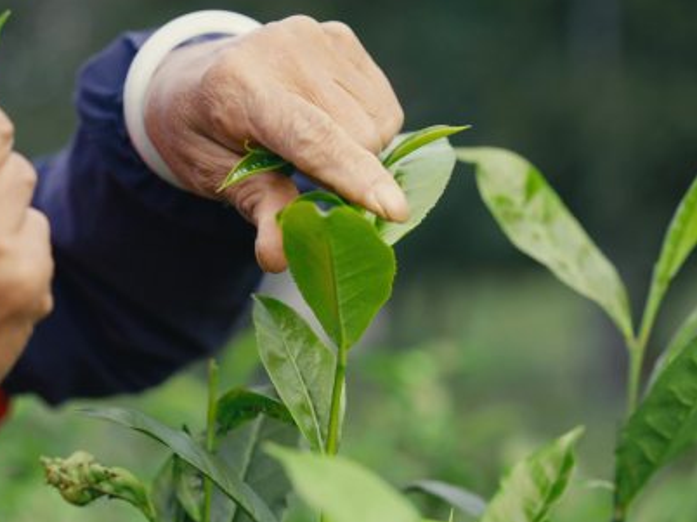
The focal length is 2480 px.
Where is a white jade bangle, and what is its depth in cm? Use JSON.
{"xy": [151, 65], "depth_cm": 116.1}
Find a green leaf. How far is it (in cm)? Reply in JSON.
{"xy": [690, 392], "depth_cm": 100.5}
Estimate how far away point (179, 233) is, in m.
1.27
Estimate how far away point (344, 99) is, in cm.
101.0
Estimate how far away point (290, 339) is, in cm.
96.9
